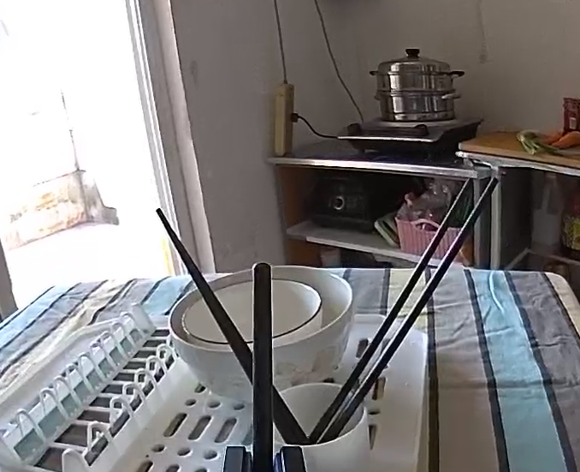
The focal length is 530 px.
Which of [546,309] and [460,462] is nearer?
[460,462]

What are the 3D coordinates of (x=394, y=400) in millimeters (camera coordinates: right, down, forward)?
(84, 128, 398)

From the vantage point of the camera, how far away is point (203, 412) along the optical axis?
16.57 inches

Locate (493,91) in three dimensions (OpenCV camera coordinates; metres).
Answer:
(0.671, -0.501, 1.626)

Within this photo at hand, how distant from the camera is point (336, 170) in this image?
1.75 m

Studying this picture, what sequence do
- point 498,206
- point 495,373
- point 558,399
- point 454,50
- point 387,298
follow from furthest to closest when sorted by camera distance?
point 454,50
point 498,206
point 387,298
point 495,373
point 558,399

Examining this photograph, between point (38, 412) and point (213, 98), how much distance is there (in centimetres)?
126.8

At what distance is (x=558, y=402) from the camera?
38.1 cm

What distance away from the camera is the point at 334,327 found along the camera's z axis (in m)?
0.39

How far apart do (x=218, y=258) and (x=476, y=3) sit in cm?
121.0

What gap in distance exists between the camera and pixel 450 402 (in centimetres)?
40.4

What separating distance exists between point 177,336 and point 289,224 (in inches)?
56.44

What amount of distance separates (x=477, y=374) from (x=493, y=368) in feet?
0.06

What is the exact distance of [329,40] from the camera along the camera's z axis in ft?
6.01

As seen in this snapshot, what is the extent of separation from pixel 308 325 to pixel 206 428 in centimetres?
11.7

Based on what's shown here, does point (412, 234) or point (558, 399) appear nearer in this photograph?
point (558, 399)

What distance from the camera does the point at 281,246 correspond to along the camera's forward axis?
183.2 cm

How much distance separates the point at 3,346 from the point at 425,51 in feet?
5.34

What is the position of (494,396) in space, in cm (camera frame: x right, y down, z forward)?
(17.3, 12.7, 40.3)

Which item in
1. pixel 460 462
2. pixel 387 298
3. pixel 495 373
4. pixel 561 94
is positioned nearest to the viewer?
pixel 460 462

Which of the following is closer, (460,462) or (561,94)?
(460,462)

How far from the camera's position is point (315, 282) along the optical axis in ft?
1.54

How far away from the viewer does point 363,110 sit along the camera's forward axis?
1.97 metres
